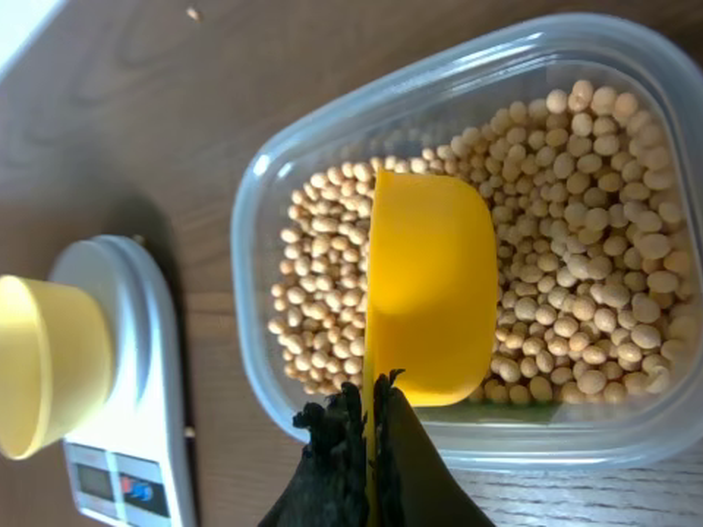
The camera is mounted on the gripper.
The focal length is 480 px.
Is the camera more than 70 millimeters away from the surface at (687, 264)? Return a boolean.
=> True
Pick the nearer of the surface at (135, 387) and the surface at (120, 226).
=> The surface at (135, 387).
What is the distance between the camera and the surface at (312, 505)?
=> 62 millimeters.
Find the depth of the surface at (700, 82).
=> 106 millimeters.
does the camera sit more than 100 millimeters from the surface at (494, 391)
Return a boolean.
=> True
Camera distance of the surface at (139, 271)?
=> 328 millimeters.
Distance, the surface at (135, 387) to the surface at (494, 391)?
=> 254 millimeters.
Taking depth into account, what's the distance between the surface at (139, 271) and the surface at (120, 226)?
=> 86 millimeters.
